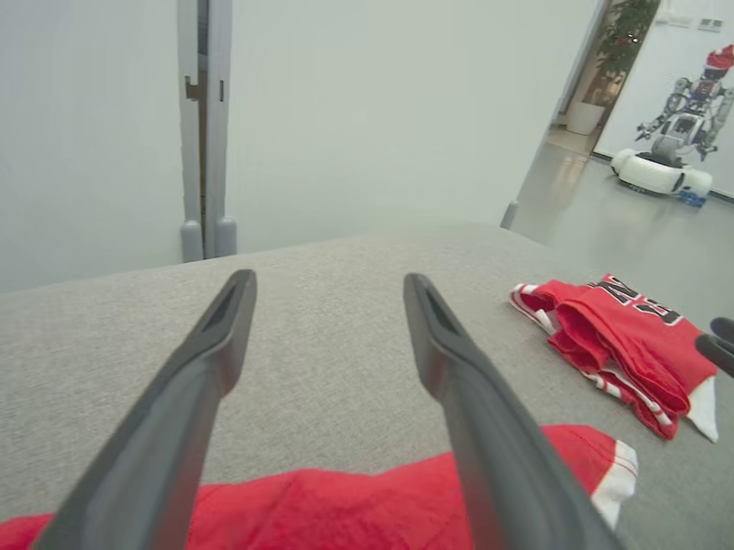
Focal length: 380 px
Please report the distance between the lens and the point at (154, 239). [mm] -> 670 mm
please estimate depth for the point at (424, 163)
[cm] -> 99.3 cm
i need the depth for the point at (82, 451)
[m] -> 0.186 m
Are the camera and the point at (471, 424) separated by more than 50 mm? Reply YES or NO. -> YES
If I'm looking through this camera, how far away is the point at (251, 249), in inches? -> 32.2 in
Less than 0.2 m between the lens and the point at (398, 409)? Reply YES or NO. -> NO
